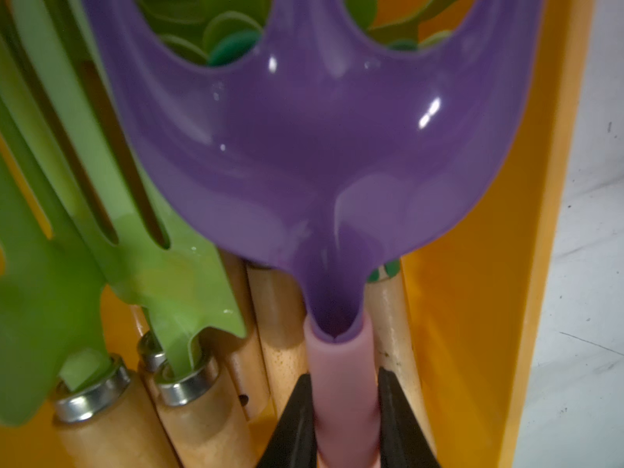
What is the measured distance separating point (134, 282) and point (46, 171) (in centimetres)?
3.5

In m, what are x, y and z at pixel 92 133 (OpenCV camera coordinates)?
(-0.054, -0.024, 0.071)

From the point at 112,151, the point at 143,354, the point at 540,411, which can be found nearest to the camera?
the point at 112,151

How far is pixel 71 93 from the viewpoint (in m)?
0.069

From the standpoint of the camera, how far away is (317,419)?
7.7cm

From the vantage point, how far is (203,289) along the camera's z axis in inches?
3.22

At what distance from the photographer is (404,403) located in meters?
0.073

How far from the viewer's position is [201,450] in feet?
0.323

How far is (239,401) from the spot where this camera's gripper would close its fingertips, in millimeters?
43

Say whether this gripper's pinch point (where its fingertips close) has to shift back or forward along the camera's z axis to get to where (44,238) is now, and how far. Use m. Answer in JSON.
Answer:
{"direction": "back", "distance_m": 0.018}

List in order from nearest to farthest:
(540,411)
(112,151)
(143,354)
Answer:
(112,151), (143,354), (540,411)

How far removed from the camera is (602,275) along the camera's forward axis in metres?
0.140

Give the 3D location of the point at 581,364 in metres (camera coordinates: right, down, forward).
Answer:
(0.187, 0.085, 0.163)

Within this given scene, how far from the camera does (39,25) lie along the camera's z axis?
0.065 meters

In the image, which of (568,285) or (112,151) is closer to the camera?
(112,151)

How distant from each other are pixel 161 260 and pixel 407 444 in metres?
0.080

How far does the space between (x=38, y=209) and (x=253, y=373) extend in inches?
3.33

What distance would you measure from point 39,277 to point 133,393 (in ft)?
0.148

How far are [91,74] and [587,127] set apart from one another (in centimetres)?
19.0

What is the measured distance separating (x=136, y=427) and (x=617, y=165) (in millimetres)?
235

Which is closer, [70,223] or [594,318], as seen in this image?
[70,223]

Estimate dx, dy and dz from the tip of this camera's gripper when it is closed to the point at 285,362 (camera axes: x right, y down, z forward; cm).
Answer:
(-2.0, -0.2, 1.1)

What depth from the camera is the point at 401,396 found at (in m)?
0.076

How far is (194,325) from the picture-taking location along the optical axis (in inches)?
3.41

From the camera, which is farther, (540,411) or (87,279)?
(540,411)

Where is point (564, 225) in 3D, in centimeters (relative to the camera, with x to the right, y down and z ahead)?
(13.6, -0.4, 12.8)

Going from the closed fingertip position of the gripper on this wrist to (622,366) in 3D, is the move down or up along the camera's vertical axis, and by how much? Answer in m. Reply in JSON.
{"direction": "down", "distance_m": 0.040}
